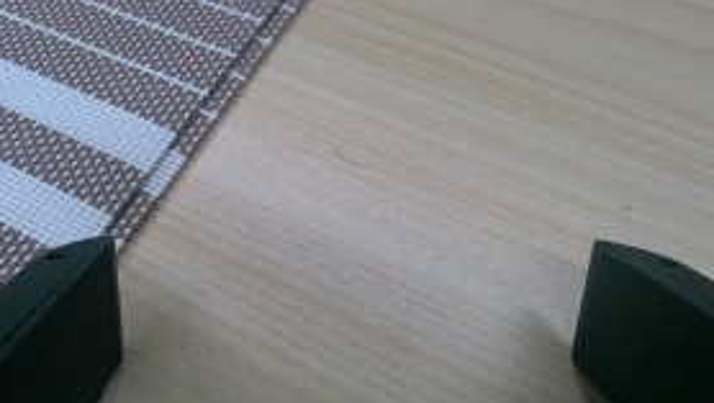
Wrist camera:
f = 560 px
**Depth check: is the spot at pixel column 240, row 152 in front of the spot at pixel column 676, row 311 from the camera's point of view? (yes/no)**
No

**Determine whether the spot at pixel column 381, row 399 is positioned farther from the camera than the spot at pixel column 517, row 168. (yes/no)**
No

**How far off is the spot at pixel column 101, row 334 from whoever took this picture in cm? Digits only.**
7.6

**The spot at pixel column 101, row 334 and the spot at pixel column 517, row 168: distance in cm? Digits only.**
9.3

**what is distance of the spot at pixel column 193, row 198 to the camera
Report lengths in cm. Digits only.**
11.6

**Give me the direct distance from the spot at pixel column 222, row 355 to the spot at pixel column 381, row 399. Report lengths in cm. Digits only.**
3.0

